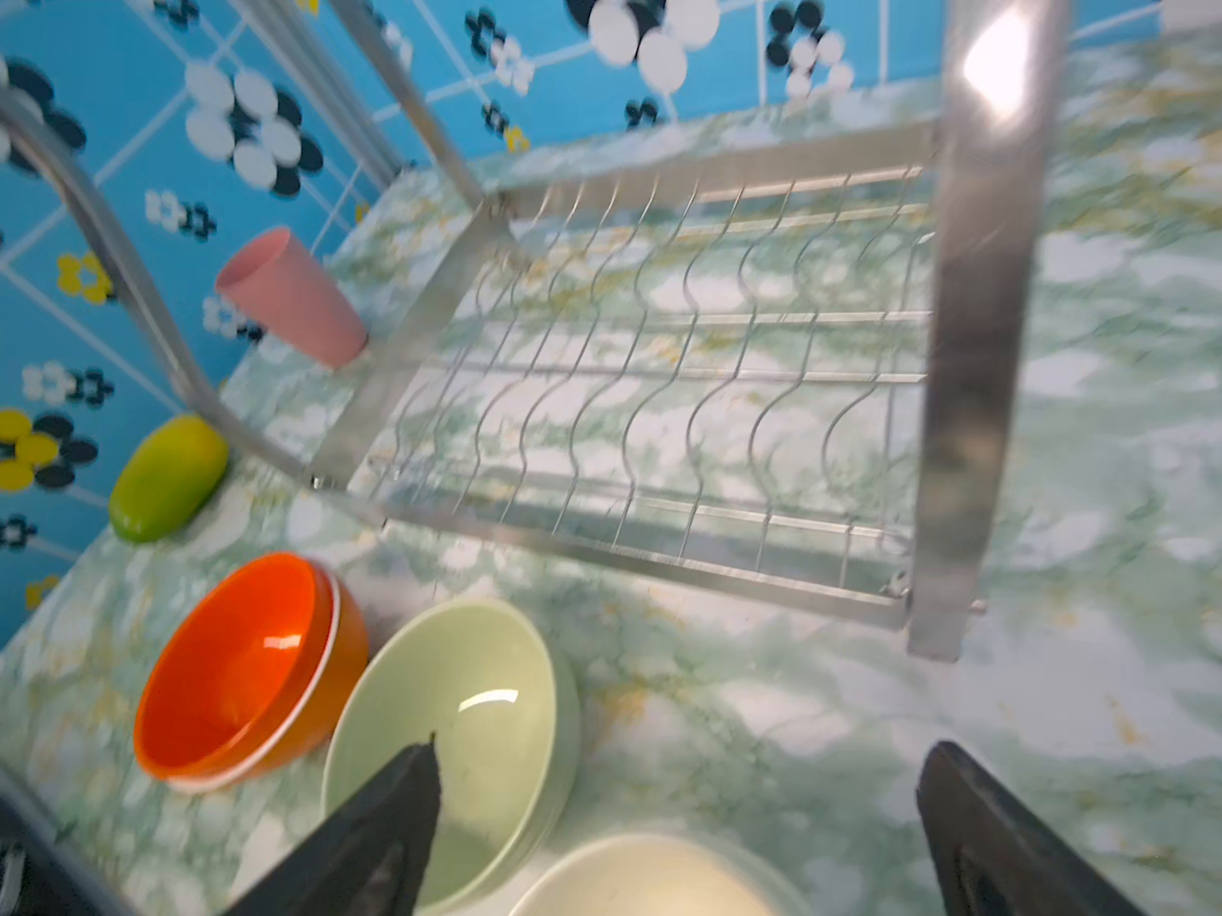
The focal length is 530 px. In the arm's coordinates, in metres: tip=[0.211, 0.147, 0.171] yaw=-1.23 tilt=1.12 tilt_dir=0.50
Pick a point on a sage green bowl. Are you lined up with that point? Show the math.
Sage green bowl: at (466, 680)
Where the gripper would land if it went straight down: (785, 841)
Error right in the picture ≈ -0.155 m
Error up in the picture ≈ 0.066 m
Picture right, in the arm's axes = (cos(yaw), sin(yaw)) = (cos(-1.23), sin(-1.23)) = (0.334, -0.942)
Picture up, in the arm's axes = (-sin(yaw), cos(yaw)) = (0.942, 0.334)
Move = error right × picture right + error up × picture up = -0.155 × (0.334, -0.942) + 0.066 × (0.942, 0.334) = (0.010, 0.168) m
Target = tip + move = (0.211, 0.147) + (0.010, 0.168) = (0.221, 0.315) m
Length of the move = √(0.010² + 0.168²) = 0.168 m
Lined up (within 0.02 m)? 0.168 ≥ 0.02, so no
